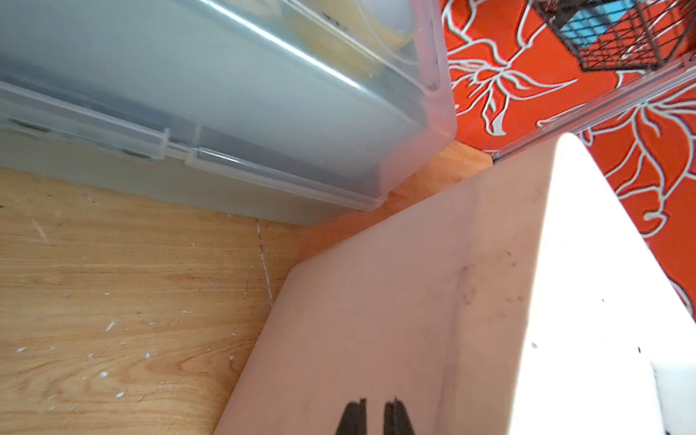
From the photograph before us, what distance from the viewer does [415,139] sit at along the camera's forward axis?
0.239m

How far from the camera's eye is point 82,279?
0.249 m

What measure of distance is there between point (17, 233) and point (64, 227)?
0.94 inches

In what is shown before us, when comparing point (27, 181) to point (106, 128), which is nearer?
point (106, 128)

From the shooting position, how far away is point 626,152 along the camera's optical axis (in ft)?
1.969

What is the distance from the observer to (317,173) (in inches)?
10.11

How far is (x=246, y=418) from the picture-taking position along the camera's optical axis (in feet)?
0.757

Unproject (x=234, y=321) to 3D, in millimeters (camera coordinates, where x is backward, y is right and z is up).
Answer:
(-300, -104, -91)

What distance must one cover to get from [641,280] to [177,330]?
338 millimetres

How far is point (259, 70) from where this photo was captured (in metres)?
0.181

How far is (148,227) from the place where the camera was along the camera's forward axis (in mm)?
285

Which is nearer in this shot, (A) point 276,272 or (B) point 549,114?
(A) point 276,272

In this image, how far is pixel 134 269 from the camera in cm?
26.9

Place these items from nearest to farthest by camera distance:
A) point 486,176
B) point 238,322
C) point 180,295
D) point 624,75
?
point 486,176
point 180,295
point 238,322
point 624,75

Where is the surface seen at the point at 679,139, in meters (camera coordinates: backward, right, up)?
(-0.535, 0.591, 0.130)

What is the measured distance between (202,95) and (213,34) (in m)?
0.038

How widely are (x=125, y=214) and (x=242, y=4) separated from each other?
0.203m

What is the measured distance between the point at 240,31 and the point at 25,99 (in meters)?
0.103

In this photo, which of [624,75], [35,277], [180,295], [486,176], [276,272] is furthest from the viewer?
[624,75]

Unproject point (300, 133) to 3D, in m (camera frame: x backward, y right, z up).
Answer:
(-0.226, -0.032, 0.053)

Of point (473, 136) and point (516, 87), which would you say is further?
point (473, 136)

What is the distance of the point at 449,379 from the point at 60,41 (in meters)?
0.215

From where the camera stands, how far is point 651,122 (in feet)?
1.875
